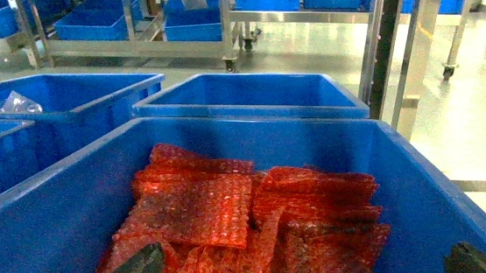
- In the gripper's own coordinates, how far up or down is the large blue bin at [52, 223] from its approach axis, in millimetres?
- 112 mm down
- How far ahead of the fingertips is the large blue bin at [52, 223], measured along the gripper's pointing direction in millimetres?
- approx. 151 mm
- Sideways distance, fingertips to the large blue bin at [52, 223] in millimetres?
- 193 mm to the left
